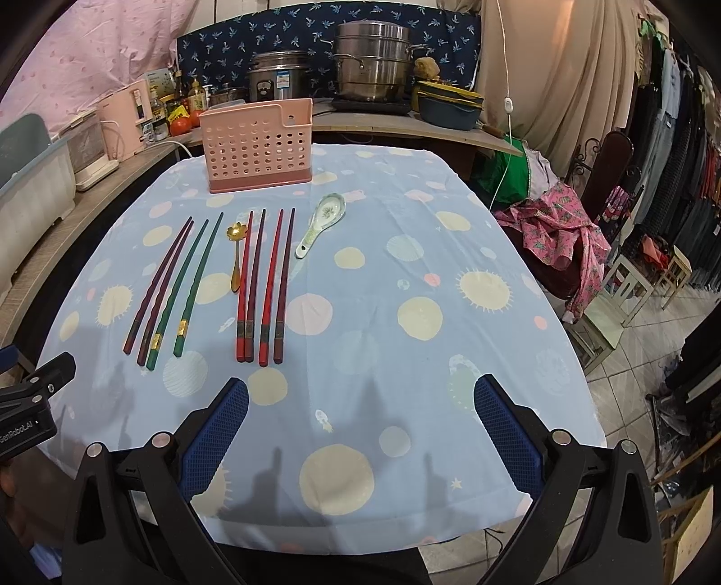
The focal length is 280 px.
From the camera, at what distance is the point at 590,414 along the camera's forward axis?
19.9cm

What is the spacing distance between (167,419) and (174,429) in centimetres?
1.3

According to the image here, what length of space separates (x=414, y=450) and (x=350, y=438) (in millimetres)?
49

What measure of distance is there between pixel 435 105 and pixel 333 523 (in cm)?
100.3

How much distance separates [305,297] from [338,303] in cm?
3.3

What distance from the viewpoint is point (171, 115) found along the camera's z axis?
76.0cm

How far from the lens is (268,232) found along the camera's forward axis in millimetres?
340

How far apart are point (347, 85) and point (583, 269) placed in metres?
1.058

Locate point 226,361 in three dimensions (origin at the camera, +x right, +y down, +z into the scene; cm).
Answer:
(-11.8, 5.2, 22.0)

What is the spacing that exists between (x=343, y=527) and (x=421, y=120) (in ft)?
3.486

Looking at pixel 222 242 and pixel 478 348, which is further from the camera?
pixel 222 242

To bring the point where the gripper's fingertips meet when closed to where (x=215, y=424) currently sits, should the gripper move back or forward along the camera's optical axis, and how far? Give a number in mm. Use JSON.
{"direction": "back", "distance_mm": 50}

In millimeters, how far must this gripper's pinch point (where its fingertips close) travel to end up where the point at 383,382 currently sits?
97

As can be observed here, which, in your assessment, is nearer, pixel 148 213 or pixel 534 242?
pixel 148 213

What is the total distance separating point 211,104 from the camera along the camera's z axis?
894mm

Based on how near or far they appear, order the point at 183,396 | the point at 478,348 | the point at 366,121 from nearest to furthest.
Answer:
the point at 183,396 → the point at 478,348 → the point at 366,121

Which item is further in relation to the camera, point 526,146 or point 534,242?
point 526,146

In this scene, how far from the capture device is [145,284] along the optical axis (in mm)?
269

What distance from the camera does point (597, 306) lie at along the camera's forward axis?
1.017m

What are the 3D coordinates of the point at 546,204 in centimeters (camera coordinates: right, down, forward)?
(69.3, -37.1, 83.8)

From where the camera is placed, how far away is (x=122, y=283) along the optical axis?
26.6cm

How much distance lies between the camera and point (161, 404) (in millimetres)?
184

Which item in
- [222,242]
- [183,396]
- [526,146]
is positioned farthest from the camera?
[526,146]

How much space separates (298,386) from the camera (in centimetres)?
21.2

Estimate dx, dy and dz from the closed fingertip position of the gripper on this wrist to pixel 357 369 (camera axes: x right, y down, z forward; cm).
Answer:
(-0.5, 1.9, 9.8)

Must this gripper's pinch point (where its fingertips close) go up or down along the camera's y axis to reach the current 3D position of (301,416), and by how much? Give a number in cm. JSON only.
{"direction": "down", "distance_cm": 5.0}

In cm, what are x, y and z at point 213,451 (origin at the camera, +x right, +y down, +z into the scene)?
(-5.0, 5.0, 7.4)
